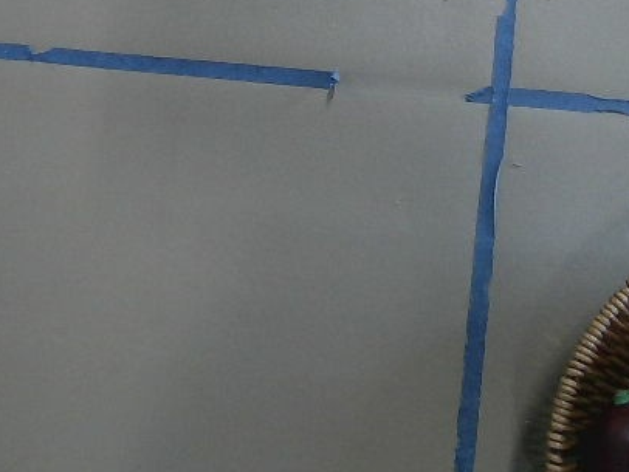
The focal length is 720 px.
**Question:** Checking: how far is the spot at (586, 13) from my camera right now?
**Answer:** Approximately 39.2 cm.

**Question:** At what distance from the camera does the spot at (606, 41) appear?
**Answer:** Approximately 39.1 cm.

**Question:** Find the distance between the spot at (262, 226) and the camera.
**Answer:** Approximately 39.2 cm.

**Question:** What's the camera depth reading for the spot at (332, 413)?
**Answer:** Approximately 38.1 cm.

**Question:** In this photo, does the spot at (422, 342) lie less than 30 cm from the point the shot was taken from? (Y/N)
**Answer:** N.

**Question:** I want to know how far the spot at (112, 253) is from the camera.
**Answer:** Approximately 39.5 cm.

